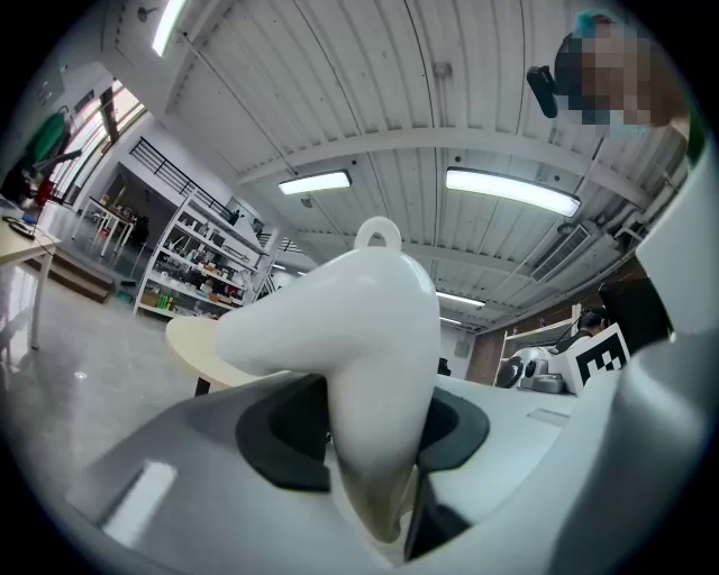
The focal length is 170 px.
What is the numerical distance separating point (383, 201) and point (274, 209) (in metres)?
2.596

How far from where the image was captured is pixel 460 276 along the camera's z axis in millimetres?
3361

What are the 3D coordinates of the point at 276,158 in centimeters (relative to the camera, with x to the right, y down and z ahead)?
(-118.0, -185.0, 199.4)

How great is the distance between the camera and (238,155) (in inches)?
80.18

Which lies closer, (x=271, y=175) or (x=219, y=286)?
(x=271, y=175)

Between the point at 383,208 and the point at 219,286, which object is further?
the point at 219,286

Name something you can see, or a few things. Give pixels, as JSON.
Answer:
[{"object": "soap dish", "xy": [362, 349]}]

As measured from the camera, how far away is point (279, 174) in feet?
7.639

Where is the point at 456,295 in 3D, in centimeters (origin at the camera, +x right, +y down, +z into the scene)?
(222.0, 24.6, 347.1)

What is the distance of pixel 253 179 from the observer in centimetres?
225.6

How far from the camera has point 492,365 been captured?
12.600 ft

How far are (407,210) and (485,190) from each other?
4.062 feet

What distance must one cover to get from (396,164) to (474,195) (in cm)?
95.5

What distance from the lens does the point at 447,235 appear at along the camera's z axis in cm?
236.5

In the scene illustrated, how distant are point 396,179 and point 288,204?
235.8cm

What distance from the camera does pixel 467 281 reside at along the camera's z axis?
3.396 meters

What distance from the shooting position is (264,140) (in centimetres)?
170.5

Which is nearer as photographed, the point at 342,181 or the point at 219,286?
the point at 342,181
